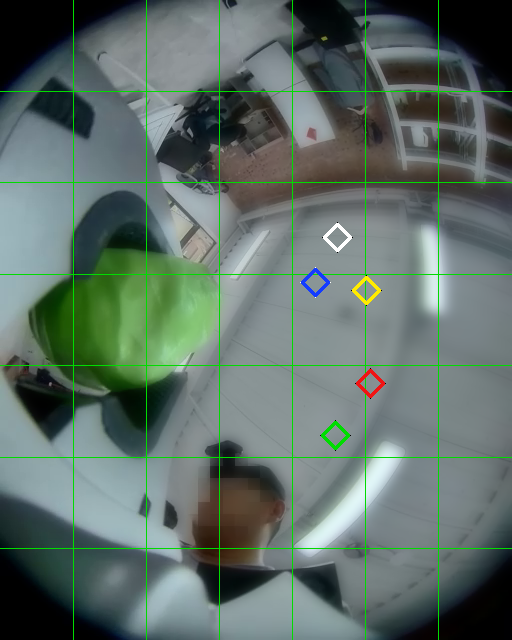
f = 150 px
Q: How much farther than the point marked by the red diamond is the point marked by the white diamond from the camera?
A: ~3.1 feet
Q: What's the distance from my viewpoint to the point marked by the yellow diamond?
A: ~5.0 feet
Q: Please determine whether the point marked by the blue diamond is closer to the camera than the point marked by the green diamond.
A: no
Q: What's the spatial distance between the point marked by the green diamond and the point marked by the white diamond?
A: ~8.8 feet
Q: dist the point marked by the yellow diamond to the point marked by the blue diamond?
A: ~2.2 feet
